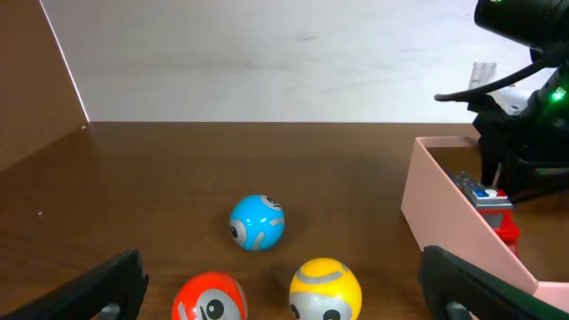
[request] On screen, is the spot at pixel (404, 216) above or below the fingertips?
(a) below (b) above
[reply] (b)
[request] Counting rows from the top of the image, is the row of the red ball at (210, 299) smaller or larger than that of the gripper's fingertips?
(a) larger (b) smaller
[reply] (a)
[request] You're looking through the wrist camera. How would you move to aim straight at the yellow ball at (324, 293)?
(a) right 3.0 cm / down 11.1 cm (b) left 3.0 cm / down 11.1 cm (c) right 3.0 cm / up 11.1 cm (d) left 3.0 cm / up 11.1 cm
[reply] (a)
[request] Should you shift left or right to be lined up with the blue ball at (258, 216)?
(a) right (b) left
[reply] (b)
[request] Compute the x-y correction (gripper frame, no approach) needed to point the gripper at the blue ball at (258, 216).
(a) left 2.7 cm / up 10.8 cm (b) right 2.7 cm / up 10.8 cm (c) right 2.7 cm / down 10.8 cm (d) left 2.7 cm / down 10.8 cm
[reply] (d)
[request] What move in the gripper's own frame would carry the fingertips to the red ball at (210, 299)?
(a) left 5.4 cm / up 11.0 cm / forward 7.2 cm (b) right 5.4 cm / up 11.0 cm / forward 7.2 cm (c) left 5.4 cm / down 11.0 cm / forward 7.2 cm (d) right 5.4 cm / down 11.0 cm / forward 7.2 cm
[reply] (c)
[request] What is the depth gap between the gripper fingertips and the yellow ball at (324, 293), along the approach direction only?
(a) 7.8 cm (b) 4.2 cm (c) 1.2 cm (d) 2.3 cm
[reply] (a)
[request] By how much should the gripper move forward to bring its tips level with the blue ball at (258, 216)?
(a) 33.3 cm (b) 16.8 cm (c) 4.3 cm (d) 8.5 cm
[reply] (b)
